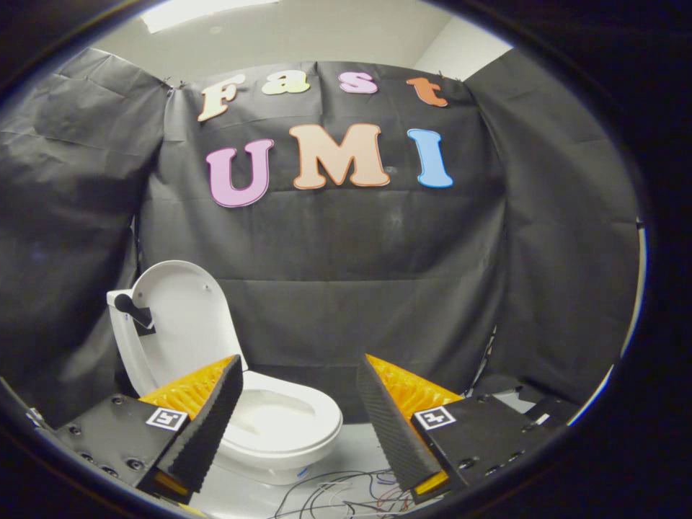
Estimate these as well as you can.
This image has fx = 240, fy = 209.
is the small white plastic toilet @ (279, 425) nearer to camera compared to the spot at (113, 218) Yes.
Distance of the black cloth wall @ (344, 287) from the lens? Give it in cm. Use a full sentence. From the viewpoint of this photo, the black cloth wall @ (344, 287) is 80.8 cm away.
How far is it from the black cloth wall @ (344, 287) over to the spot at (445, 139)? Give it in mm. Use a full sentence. The distance from the black cloth wall @ (344, 287) to the spot at (445, 139) is 793 mm.
